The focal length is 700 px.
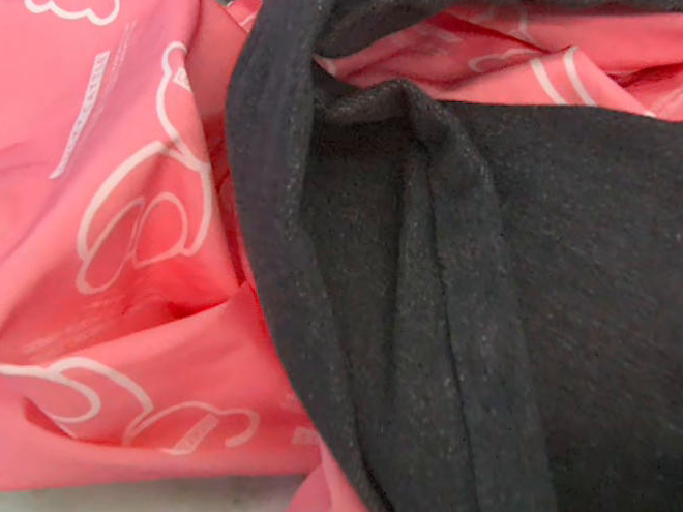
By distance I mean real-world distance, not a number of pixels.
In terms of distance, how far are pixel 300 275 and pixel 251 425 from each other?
69 mm

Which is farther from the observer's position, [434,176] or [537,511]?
[434,176]

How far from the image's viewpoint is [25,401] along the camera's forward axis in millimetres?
173

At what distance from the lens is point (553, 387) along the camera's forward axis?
13.6 centimetres

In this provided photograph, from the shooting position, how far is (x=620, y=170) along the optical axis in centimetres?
14.1

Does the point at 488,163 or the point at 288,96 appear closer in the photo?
the point at 288,96

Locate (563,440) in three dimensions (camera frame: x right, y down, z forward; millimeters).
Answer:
(44, 33, 138)

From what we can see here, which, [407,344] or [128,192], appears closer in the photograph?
[407,344]

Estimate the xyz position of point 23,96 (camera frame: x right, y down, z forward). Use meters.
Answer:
(-0.092, -0.044, 0.201)

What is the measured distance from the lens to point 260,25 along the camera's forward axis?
156 mm

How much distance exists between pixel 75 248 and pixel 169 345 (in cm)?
3.1

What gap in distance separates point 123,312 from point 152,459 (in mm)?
35

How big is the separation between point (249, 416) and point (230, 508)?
34 mm

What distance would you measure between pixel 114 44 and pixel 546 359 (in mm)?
145

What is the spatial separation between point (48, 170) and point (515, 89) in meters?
0.12

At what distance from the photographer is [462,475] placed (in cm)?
12.9

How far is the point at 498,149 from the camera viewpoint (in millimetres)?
150

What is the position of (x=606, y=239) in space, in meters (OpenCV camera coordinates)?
(0.053, -0.004, 0.138)

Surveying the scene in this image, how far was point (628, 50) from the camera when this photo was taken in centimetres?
16.8

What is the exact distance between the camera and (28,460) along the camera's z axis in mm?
181

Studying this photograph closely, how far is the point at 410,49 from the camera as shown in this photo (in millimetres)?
175
